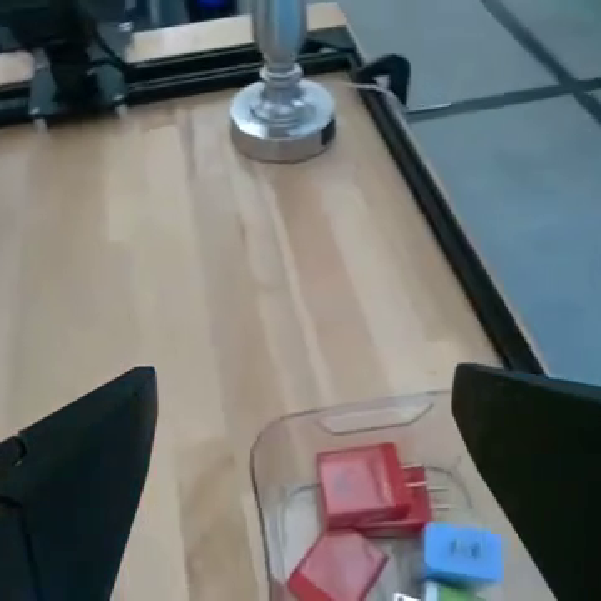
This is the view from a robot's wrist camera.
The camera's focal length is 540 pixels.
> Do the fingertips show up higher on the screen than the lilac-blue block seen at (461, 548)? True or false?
True.
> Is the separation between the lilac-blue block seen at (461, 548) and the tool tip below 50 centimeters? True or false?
True.
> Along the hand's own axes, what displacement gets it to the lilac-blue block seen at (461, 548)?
It's 11.1 centimeters to the right, 20.5 centimeters down and 16.0 centimeters forward.
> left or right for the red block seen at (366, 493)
Right, that's it.
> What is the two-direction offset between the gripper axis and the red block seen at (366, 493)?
In the gripper frame, pointing the fingers straight at the red block seen at (366, 493) calls for a shift of 5.8 centimeters to the right and 19.0 centimeters down.
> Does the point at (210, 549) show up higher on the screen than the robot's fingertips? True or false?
False.
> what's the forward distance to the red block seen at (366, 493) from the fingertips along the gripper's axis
It's 19.2 centimeters.
